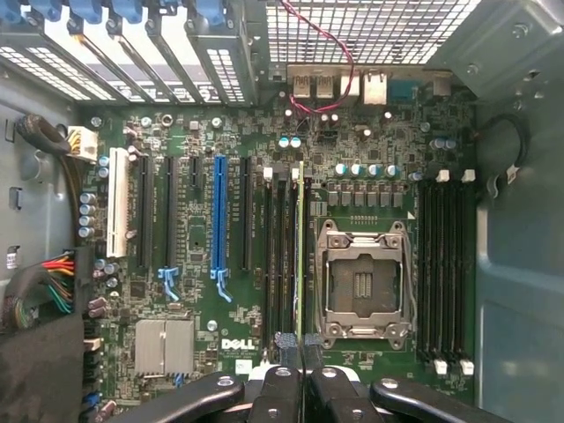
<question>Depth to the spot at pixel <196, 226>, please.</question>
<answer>0.283 m</answer>
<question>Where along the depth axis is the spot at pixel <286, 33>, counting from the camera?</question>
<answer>0.209 m</answer>
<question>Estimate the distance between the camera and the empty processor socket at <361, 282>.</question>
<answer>0.278 m</answer>
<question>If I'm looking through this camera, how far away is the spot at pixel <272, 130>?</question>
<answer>0.285 m</answer>
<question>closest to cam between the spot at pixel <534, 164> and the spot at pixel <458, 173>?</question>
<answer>the spot at pixel <534, 164></answer>
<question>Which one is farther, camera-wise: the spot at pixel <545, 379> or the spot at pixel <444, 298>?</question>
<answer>the spot at pixel <444, 298></answer>
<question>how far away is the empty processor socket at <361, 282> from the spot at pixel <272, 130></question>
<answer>0.143 m</answer>
